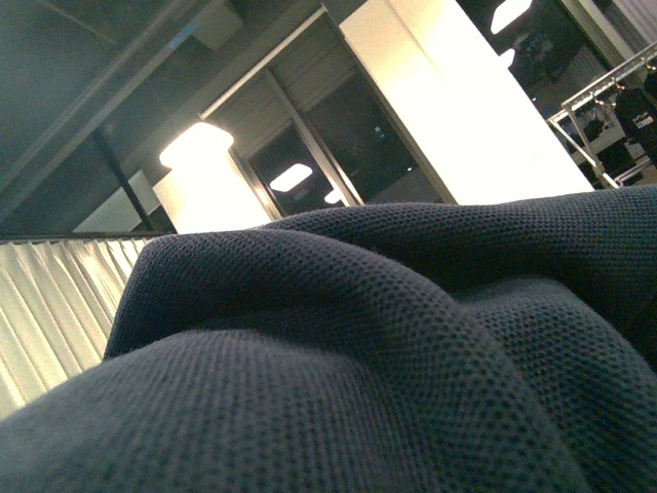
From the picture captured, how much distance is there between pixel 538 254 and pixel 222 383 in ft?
0.183

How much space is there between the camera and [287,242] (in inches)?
2.59

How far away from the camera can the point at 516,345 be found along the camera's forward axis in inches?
2.45

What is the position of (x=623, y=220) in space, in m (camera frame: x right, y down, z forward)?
(0.053, -0.006, 0.073)

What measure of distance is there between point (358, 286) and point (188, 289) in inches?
1.14

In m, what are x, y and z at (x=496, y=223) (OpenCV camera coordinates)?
(0.029, -0.005, 0.070)

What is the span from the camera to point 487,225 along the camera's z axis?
0.228ft

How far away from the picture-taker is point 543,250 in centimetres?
7.0

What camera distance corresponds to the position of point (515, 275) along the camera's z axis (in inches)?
2.79

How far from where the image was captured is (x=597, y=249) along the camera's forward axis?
0.231 ft

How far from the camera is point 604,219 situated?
7.3cm

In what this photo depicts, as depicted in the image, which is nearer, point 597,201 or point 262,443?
point 262,443

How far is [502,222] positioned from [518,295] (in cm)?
1.3

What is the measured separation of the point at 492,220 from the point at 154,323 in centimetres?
6.1

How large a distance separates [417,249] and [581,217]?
3.1 cm

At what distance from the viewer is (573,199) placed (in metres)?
0.077

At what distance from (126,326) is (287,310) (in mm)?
30

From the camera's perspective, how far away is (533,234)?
2.74 inches

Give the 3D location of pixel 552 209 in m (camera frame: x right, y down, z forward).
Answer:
(0.041, -0.008, 0.074)
